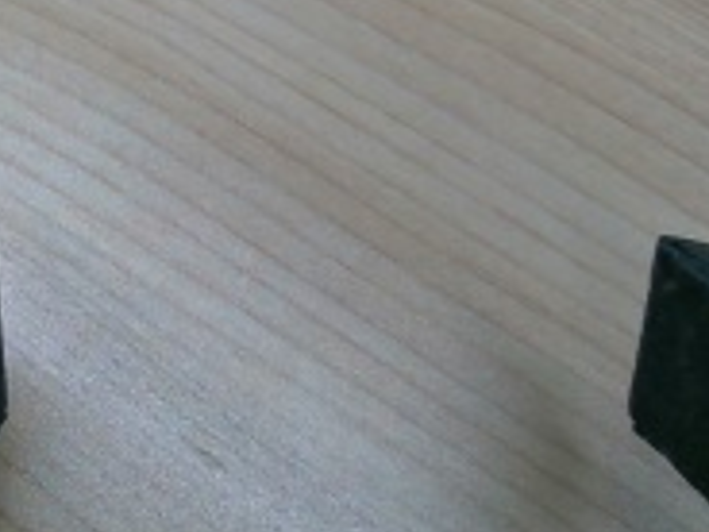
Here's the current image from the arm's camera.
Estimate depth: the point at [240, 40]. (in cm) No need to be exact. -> 14
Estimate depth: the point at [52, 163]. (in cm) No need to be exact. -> 12
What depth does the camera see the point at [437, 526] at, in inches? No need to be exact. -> 4
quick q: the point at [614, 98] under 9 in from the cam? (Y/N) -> Y
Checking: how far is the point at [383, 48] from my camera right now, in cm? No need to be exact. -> 14
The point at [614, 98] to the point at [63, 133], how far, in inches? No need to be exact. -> 4
